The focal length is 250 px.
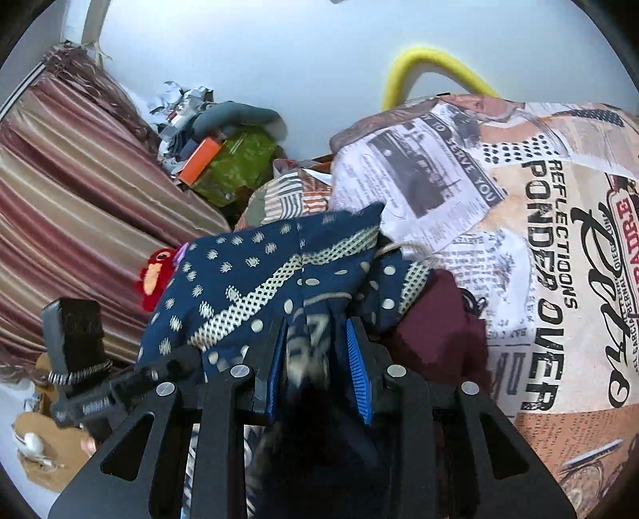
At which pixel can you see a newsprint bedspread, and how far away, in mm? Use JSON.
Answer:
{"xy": [519, 224], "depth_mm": 236}

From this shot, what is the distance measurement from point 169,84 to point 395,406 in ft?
6.069

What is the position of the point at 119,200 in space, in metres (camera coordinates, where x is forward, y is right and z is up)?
(1.142, -1.192, 0.388)

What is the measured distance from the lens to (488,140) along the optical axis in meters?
0.279

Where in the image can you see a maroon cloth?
(435, 331)

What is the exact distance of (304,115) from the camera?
3.934 ft

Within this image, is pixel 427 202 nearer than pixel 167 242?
Yes

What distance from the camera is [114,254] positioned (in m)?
1.133

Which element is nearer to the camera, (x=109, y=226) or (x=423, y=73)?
(x=423, y=73)

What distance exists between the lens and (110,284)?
3.685ft

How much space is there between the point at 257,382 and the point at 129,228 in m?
1.592

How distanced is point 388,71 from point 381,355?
46.38 inches

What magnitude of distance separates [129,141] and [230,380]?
1.810m

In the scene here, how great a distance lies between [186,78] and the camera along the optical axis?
1045 millimetres

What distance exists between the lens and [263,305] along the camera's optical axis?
0.488ft

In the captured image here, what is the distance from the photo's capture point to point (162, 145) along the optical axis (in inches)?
51.55

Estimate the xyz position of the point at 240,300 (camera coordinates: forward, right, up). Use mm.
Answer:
(153, -46, -24)

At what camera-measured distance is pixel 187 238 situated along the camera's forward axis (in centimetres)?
145.9
